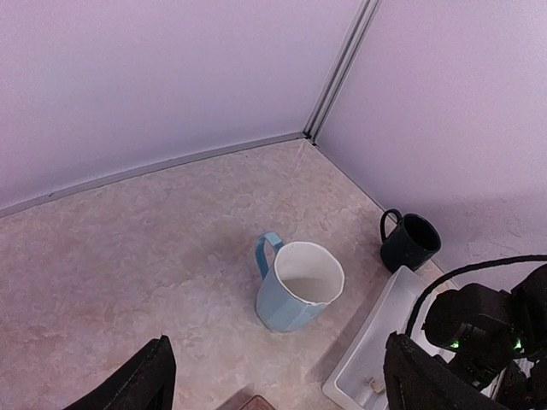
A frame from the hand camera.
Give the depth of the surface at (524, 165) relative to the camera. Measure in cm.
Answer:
44.9 cm
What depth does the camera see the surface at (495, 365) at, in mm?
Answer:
222 mm
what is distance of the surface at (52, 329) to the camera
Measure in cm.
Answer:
27.1 cm
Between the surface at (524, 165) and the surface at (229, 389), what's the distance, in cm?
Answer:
63.6 cm
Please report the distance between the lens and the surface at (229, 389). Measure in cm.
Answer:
30.2 cm
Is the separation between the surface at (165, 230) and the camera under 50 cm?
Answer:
yes
